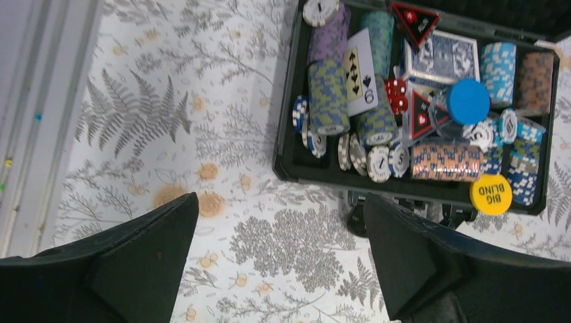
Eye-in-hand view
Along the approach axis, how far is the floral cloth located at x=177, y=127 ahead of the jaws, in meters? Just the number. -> 0.17
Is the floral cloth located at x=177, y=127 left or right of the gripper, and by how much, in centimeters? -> left: 13
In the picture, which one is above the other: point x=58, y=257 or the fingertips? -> the fingertips
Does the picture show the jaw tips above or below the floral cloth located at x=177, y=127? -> below
